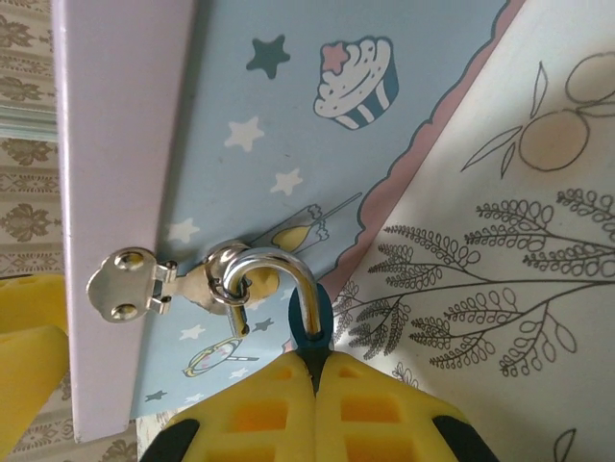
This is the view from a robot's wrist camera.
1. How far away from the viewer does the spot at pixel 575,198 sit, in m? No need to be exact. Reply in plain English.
Seen from the camera, the spot at pixel 575,198 lies at a depth of 0.06 m.
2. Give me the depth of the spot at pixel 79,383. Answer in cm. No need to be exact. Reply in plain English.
From the lens, the spot at pixel 79,383 is about 10 cm away.
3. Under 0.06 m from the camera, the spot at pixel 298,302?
no
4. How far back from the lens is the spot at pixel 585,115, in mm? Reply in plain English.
The depth of the spot at pixel 585,115 is 62 mm.
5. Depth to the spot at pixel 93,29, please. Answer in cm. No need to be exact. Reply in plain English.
Relative to the camera, the spot at pixel 93,29 sits at a depth of 5 cm.
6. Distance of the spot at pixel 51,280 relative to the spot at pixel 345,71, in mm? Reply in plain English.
Taking depth into account, the spot at pixel 345,71 and the spot at pixel 51,280 are 184 mm apart.
